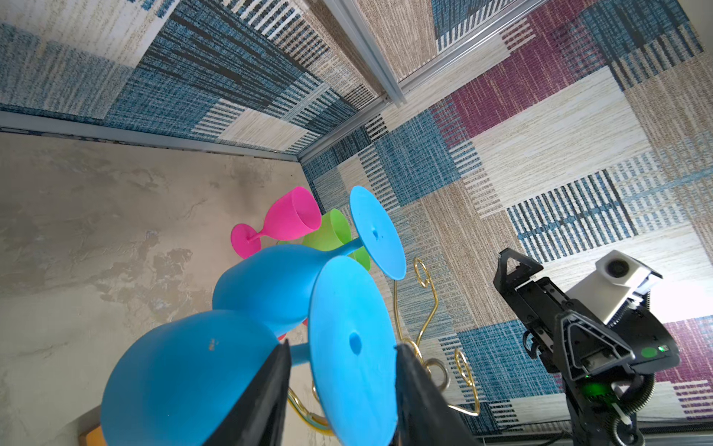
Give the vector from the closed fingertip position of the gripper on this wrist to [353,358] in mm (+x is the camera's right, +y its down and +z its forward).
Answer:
(5, 6, 13)

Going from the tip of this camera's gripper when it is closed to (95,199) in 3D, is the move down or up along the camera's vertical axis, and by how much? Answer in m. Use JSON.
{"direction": "up", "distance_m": 0.071}

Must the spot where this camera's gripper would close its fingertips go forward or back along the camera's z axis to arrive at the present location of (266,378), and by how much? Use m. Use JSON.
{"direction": "back", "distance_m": 0.020}

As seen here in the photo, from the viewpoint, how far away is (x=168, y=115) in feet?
1.489

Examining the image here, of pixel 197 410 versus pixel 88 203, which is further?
pixel 88 203

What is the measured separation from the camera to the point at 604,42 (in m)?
0.566

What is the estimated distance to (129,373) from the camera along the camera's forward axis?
14.8cm

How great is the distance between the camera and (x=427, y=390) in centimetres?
7.2

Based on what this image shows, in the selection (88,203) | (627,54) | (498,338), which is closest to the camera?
(88,203)

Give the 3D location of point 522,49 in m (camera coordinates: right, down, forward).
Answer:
(0.457, -0.391, 0.629)

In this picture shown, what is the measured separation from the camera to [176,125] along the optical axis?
48.3cm

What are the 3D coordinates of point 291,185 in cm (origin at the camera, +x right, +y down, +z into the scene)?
(-15.4, -8.5, 75.8)

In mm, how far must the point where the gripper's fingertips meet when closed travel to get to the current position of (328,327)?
12

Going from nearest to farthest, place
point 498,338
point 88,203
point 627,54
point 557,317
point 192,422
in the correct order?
point 192,422, point 557,317, point 88,203, point 627,54, point 498,338

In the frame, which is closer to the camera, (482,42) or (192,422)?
(192,422)

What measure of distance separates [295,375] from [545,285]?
1.523 ft

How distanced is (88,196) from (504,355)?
38.85 inches

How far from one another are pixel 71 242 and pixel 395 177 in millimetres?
717

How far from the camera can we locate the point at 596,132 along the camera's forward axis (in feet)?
1.917

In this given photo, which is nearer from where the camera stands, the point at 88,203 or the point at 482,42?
the point at 88,203

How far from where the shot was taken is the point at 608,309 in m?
0.299

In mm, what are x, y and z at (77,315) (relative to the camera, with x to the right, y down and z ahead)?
(-301, 106, 283)

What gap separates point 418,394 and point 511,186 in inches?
29.25

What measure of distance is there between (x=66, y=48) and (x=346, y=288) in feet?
1.378

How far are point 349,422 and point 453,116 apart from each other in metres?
0.769

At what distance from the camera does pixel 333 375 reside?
0.093 m

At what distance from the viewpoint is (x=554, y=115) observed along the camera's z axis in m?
0.614
